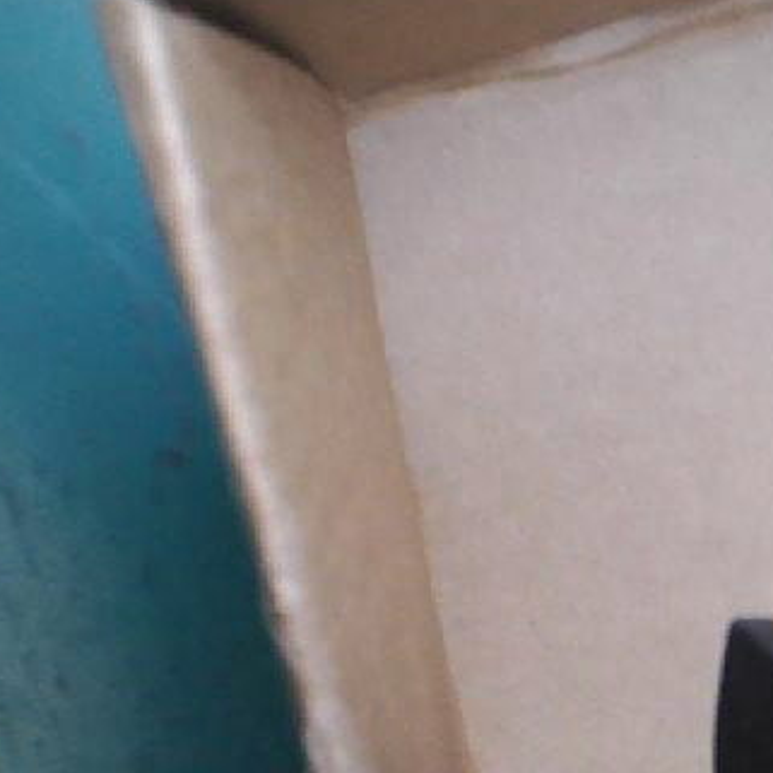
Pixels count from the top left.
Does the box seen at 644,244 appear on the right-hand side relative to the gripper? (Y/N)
Y
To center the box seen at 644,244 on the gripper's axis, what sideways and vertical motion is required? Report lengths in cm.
right by 4.6, up by 3.1
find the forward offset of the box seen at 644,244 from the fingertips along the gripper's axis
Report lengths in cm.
7.7
